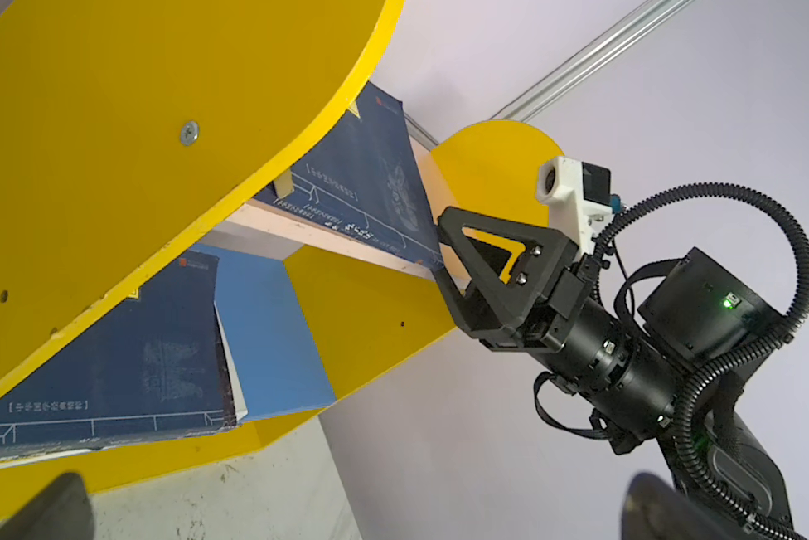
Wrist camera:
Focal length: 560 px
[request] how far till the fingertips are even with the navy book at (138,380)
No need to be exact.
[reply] 23 centimeters in the pointing direction.
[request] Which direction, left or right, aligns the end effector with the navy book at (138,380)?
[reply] Hmm, left.
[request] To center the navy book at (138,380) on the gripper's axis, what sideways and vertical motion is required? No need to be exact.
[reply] Go 15 centimeters left and 20 centimeters down.
